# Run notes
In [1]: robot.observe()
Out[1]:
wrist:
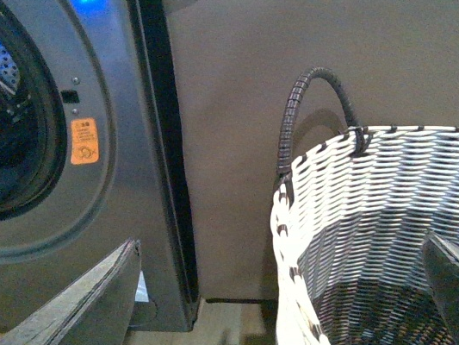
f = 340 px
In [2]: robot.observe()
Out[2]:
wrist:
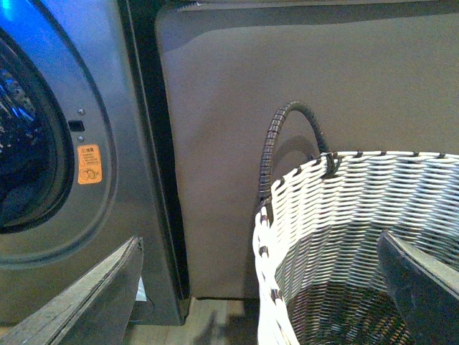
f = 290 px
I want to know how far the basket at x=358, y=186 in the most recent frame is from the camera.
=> 0.390 m
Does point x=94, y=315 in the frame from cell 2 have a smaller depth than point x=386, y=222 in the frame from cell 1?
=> Yes
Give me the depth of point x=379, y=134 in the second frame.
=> 0.370 m
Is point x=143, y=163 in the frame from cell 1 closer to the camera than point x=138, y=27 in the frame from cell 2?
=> No
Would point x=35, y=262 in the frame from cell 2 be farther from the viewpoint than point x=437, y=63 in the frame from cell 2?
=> Yes
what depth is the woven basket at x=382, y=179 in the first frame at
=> 0.408 m
